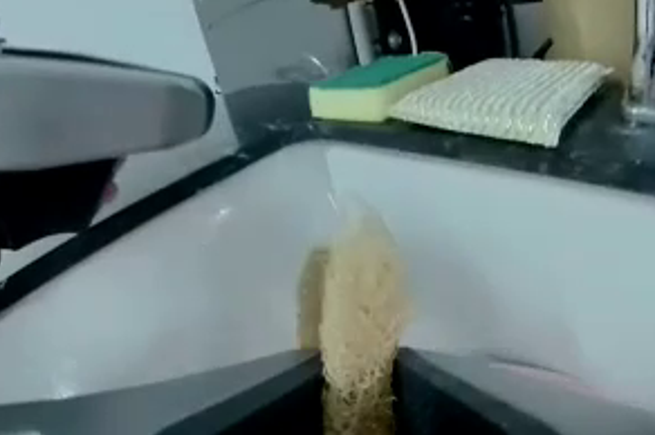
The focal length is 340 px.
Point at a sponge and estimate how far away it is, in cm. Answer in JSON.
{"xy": [360, 95], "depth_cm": 19.8}
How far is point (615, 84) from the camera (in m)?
0.19
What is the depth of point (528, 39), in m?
0.95
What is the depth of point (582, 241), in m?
0.14
